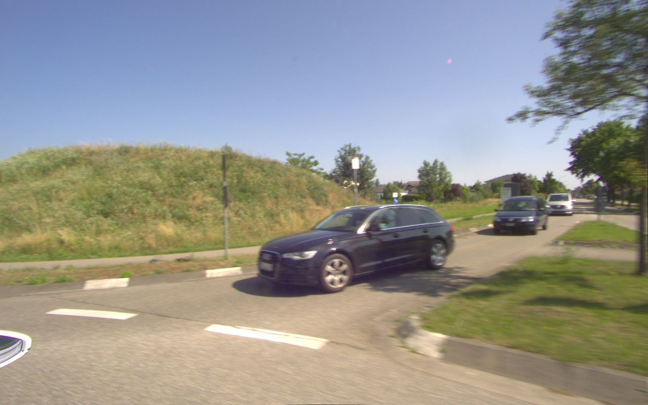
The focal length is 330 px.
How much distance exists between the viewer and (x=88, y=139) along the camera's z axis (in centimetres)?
2016

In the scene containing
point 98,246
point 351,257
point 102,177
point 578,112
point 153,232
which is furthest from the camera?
point 102,177

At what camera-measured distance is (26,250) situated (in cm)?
1102

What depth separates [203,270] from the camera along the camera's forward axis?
7.55m

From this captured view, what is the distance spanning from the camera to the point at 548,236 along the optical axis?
44.4 ft

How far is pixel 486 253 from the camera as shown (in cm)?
945

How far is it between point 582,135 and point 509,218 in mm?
65183

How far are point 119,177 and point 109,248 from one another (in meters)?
6.14

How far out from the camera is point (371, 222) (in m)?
6.47

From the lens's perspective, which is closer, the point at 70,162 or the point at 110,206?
the point at 110,206

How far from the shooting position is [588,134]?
64161mm

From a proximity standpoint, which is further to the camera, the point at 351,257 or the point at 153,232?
the point at 153,232

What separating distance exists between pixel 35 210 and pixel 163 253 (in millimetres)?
6981

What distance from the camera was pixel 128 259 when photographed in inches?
383

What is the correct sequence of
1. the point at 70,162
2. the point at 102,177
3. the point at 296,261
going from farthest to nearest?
the point at 70,162 → the point at 102,177 → the point at 296,261

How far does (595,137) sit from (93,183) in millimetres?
71256

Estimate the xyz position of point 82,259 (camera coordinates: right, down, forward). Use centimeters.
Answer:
(-733, 149, 1003)

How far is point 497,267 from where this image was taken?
7.65m

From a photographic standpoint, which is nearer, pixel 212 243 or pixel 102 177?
pixel 212 243

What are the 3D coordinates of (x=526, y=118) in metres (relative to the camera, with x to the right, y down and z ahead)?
(4.10, -1.74, 6.71)

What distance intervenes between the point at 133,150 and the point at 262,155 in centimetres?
712

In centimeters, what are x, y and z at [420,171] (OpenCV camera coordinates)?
(1206, -454, 4165)

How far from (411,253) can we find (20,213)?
16.0 metres
